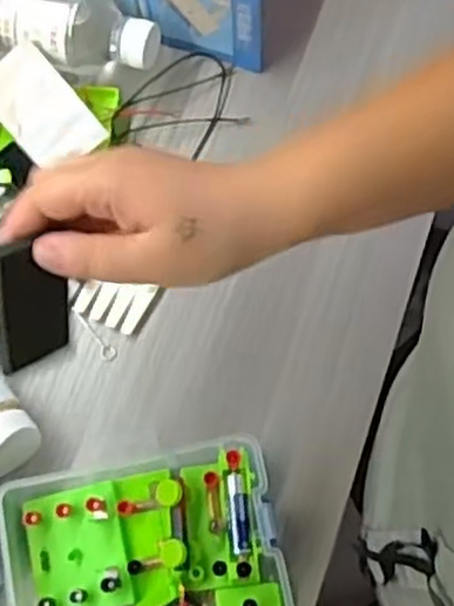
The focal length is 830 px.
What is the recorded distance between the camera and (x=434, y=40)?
2.032 feet

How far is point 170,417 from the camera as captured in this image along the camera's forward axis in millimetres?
542

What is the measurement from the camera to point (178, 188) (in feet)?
1.249

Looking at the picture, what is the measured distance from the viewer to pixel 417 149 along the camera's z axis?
379mm

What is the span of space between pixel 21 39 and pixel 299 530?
0.371 meters

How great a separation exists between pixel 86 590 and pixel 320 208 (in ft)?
0.895

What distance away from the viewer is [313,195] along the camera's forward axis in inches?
15.00

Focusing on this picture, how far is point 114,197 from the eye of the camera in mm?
380

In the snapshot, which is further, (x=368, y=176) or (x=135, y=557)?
(x=135, y=557)

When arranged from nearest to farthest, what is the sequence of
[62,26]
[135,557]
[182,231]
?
1. [182,231]
2. [135,557]
3. [62,26]

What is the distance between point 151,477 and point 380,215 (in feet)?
0.748

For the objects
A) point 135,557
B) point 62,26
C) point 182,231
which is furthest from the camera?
point 62,26

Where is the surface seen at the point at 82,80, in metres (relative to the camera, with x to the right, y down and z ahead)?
(-0.102, -0.157, 0.589)

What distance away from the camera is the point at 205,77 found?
61.3cm

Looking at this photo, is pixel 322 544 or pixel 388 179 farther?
pixel 322 544

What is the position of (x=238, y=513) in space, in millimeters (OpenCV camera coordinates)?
(7, 126, 498)

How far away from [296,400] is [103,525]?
147 millimetres

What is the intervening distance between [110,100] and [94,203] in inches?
8.97

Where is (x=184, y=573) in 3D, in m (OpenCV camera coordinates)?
(-0.025, 0.160, 0.493)

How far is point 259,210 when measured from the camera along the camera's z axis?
1.247 ft

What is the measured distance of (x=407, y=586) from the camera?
36.9 centimetres

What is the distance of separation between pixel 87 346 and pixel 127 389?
0.040 m

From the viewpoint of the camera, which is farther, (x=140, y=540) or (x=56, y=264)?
(x=140, y=540)
